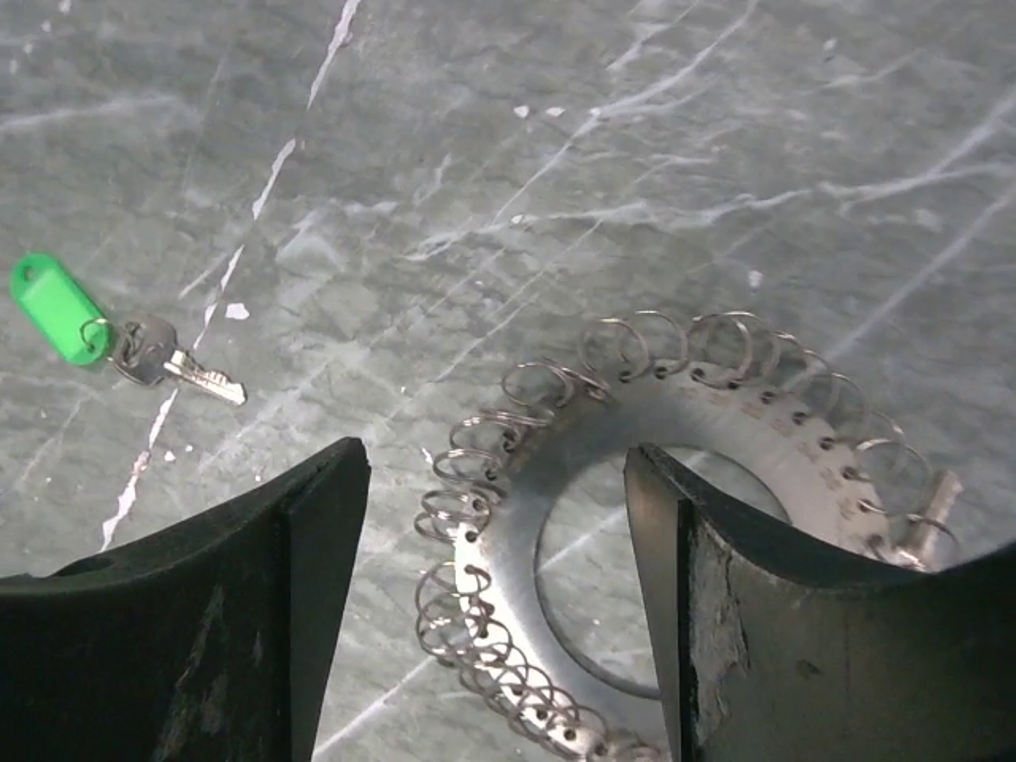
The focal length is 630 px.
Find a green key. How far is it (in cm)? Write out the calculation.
Position in the image: (51, 297)
Edges: (37, 328), (83, 291)
Apparent size = sqrt((83 - 37)^2 + (328 - 291)^2) = 59 px
Physical size ≈ 2.3 cm
Distance from the camera = focal length * physical size / apparent size = 630 * 2.3 / 59 = 24.6 cm
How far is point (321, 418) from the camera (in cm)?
22.0
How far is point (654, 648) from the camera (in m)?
0.12
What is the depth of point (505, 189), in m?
0.21
